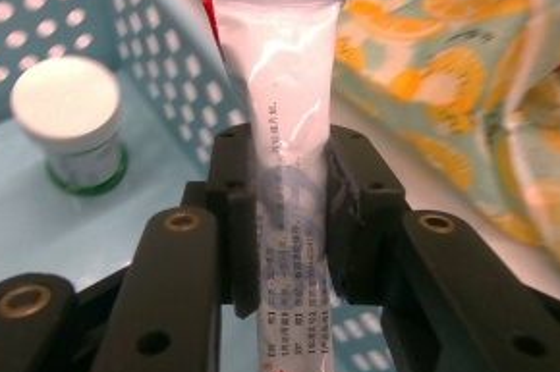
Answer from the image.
**The white-lidded jar @ (66, 114) width? Answer in centimetres.**
Around 3.6 cm

**what depth is the white-lidded jar @ (66, 114) at
Answer in centimetres.**
Around 16.2 cm

**Give me the longest visible dimension of the white-lidded jar @ (66, 114). Answer in centimetres.**
Around 6.3 cm

**In this picture, how far from the camera is the white tube @ (290, 76)? Answer in centimetres.**
Around 9.1 cm

